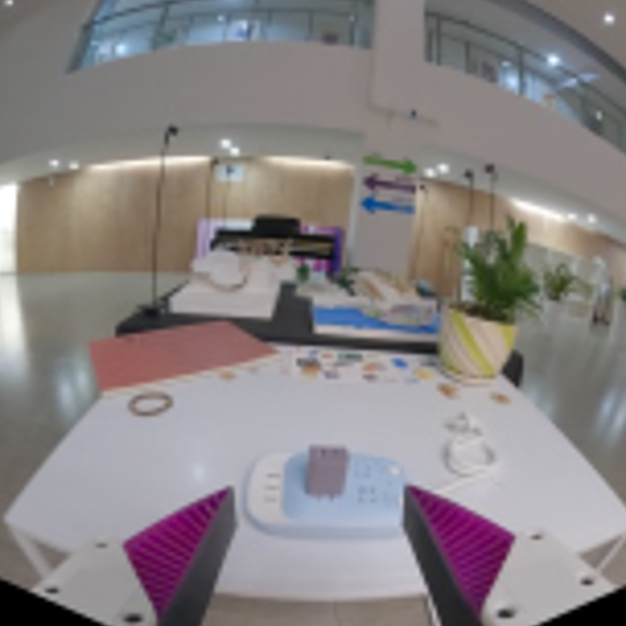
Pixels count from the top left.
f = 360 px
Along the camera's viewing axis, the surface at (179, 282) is 5.32 m out.
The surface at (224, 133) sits 3.96 m from the camera.
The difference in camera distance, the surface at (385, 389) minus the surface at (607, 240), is -5.08 m.
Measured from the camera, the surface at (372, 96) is 3.35 m away.
